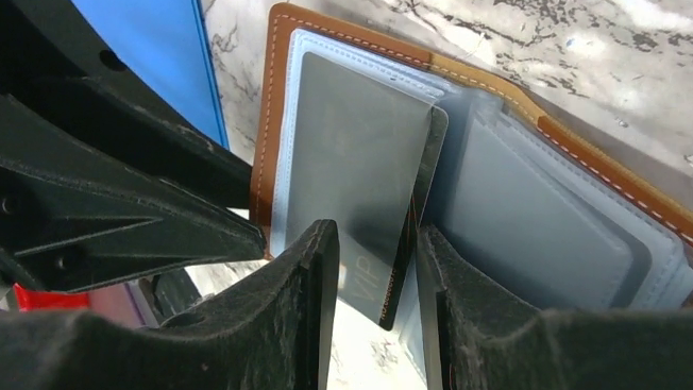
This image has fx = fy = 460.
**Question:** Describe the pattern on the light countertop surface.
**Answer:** Speckled, veined stone look

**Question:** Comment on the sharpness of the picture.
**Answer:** The picture is somewhat soft and slightly blurry.

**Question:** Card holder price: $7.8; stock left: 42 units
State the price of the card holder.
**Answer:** $7.8

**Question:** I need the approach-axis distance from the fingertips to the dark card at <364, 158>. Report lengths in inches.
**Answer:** Around 0.5 in

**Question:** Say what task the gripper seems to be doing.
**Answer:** Handling a card in a wallet

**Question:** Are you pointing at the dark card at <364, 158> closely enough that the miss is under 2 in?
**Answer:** Yes

